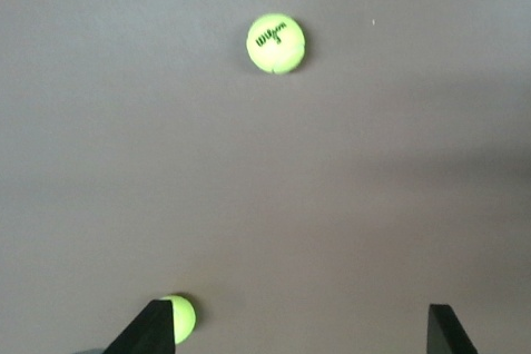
[INFO] TCP aim correction toward the ball @ [276, 40]: left by 5 centimeters, up by 17 centimeters
[INFO] remaining stroke from the fingertips to the ball @ [276, 40]: 34 centimeters
